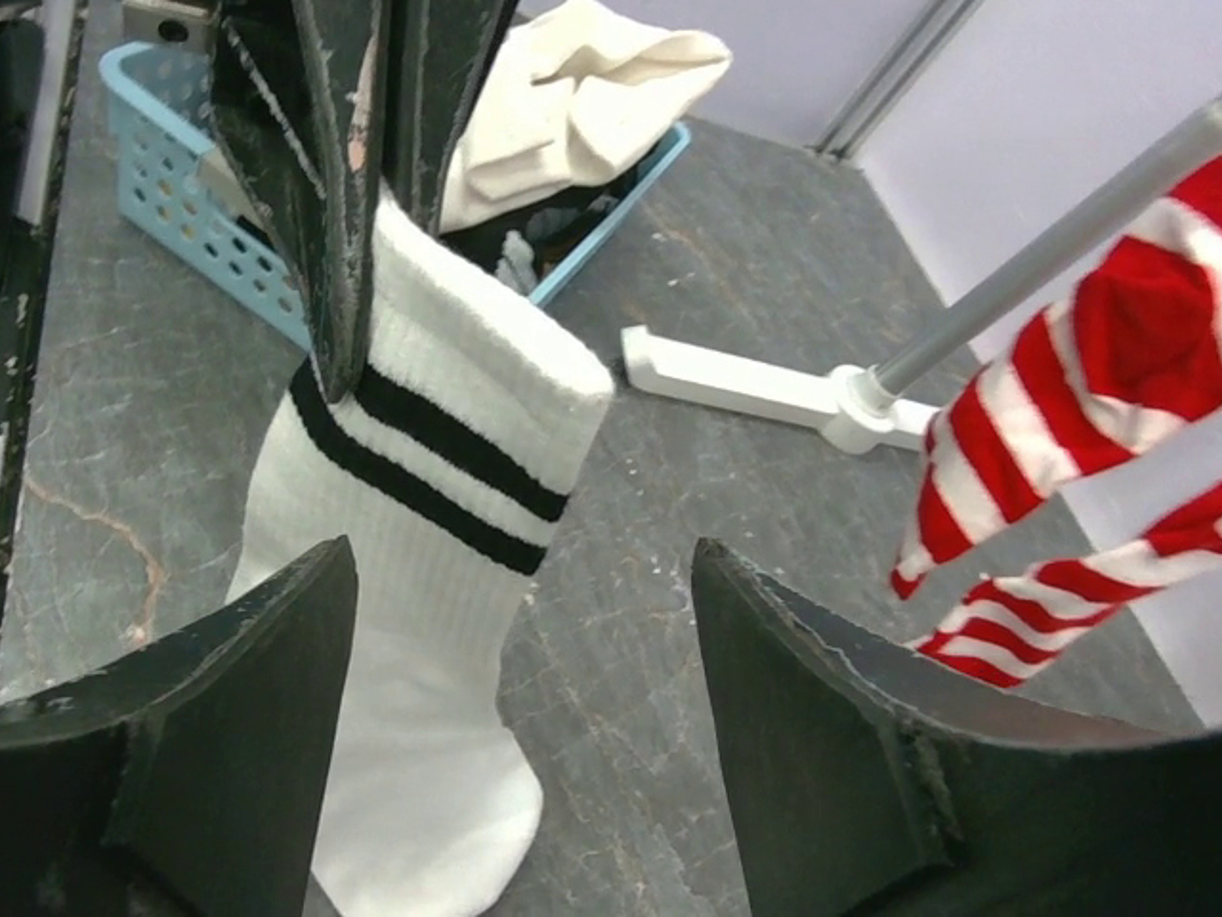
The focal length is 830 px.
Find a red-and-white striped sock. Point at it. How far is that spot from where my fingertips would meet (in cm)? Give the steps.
Where the fingertips would meet: pixel (523, 554), depth ≈ 15.0 cm
Red-and-white striped sock: pixel (1201, 310), depth ≈ 23.9 cm
Ahead = object depth - fingertip depth = 23.9 - 15.0 = 8.9 cm
Right of the fingertips ≈ 19.7 cm
Down from the fingertips ≈ -6.1 cm
Total distance = sqrt(ahead^2 + right^2 + down^2) = sqrt(8.9^2 + 19.7^2 + (-6.1)^2) = 22.5 cm
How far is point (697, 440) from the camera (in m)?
0.499
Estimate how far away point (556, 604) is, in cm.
39.0
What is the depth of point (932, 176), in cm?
80.7
